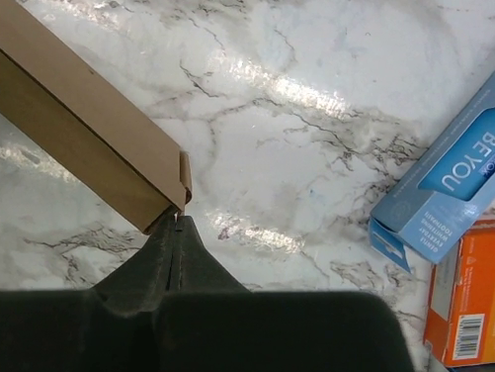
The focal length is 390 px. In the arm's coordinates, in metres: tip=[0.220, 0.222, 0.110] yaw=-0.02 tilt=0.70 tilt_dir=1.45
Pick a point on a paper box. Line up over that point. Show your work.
Paper box: pixel (433, 206)
Spot straight below the gripper: (170, 178)
Offset right in the image ≈ 0.156 m
Offset up in the image ≈ -0.016 m
Image right, in the arm's axes = (cos(yaw), sin(yaw)) = (cos(-0.02), sin(-0.02)) = (1.000, -0.020)
Image up, in the arm's axes = (-sin(yaw), cos(yaw)) = (0.020, 1.000)
Move = offset right × image right + offset up × image up = 0.156 × (1.000, -0.020) + (-0.016) × (0.020, 1.000) = (0.156, -0.019) m
Target = tip + move = (0.220, 0.222) + (0.156, -0.019) = (0.376, 0.203) m
Distance to move = √(0.156² + (-0.019)²) = 0.157 m
Lined up to begin with (within 0.02 m)? 0.157 ≥ 0.02, so no
